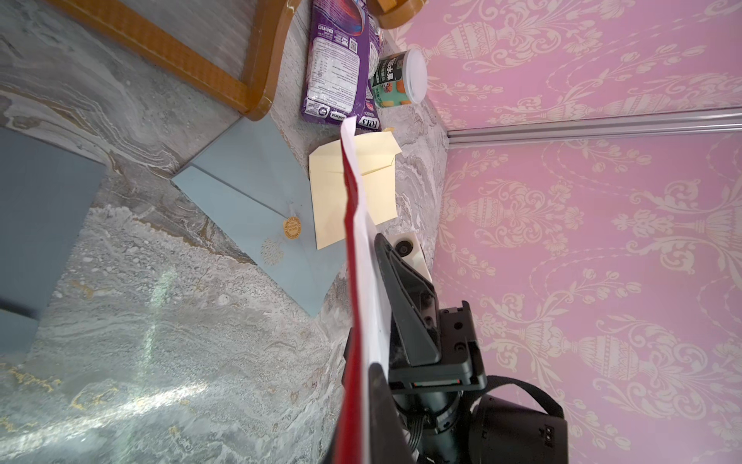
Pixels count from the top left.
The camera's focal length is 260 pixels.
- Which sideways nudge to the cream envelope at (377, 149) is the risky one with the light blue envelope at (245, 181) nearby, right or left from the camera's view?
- Left.
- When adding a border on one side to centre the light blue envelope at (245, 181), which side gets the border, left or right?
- Left.
